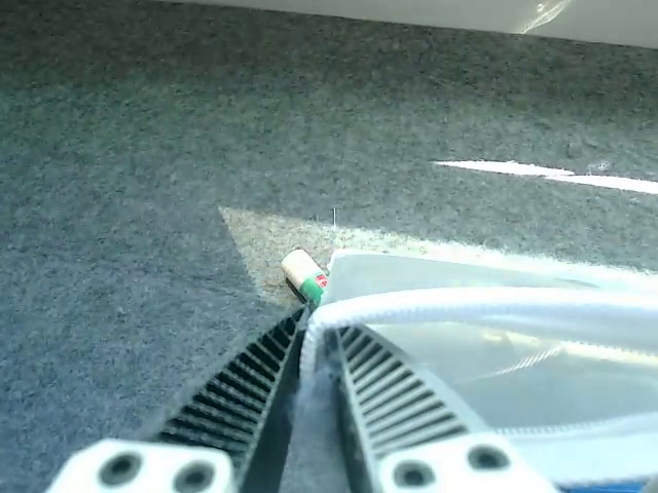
The point at [562, 190] is at a depth of 33.7 cm.
As the crow flies, the point at [121, 424] to the point at [265, 258] is 13.0 cm.
The distance between the lens and the short cream stub seen at [300, 273] is 30.2 cm.
The point at [42, 277] sits 31.4 cm from the camera.
